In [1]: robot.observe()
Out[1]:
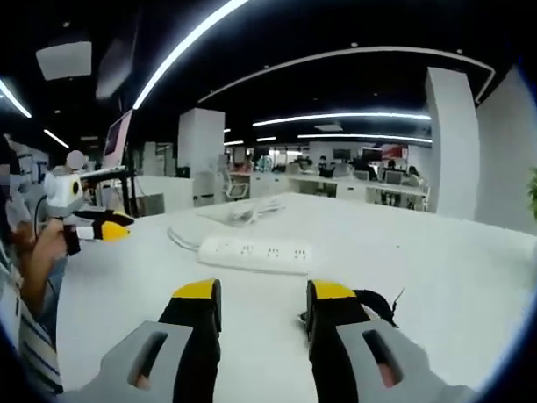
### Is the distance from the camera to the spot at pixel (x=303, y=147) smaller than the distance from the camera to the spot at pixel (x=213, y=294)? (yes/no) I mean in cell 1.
No.

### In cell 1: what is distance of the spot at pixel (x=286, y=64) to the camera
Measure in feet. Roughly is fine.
8 feet.

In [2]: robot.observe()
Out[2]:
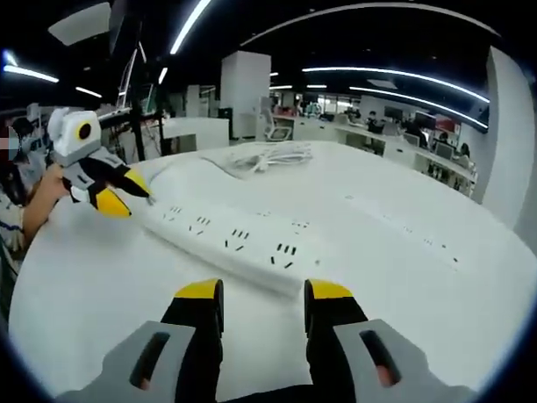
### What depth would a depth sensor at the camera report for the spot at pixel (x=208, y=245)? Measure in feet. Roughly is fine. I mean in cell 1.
1 foot.

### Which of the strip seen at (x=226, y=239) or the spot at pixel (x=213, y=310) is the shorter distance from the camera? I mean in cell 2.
The spot at pixel (x=213, y=310).

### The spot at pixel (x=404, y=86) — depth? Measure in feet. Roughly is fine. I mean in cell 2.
11 feet.

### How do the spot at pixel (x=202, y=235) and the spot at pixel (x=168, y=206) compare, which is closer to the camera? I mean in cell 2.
The spot at pixel (x=202, y=235).

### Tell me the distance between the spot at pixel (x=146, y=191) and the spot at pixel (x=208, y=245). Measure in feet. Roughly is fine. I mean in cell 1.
6 feet.

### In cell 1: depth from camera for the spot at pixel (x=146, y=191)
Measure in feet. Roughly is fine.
6 feet.

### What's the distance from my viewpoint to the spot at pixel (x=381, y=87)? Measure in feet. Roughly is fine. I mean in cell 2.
13 feet.

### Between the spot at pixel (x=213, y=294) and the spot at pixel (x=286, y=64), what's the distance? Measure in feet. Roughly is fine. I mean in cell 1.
11 feet.

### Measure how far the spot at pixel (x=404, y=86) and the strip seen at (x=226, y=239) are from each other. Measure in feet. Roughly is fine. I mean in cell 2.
19 feet.

